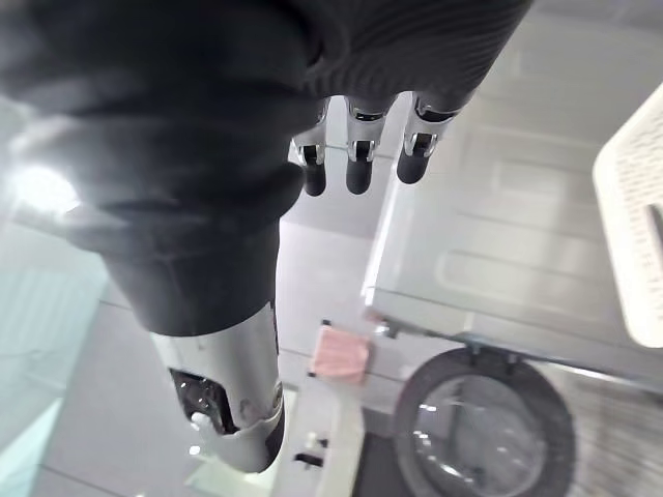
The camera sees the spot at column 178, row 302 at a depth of 64 millimeters.
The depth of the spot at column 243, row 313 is 73 millimeters.
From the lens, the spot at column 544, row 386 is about 747 millimeters away.
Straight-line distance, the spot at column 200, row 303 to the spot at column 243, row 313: 11 millimeters.
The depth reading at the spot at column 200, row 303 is 66 millimeters.
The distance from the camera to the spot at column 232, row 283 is 68 millimeters.
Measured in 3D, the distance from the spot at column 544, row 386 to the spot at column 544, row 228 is 545 millimeters.
